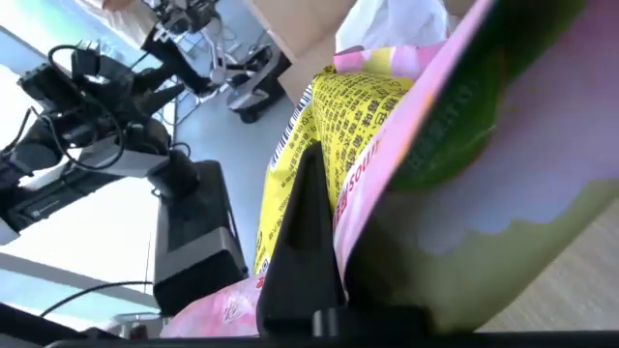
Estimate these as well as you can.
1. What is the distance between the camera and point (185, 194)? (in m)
0.614 m
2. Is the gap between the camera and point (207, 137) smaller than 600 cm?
yes
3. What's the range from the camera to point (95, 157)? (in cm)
48.0 cm
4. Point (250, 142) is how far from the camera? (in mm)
2318 mm
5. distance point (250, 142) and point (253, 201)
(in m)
0.575 m
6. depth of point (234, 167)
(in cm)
226.1 cm
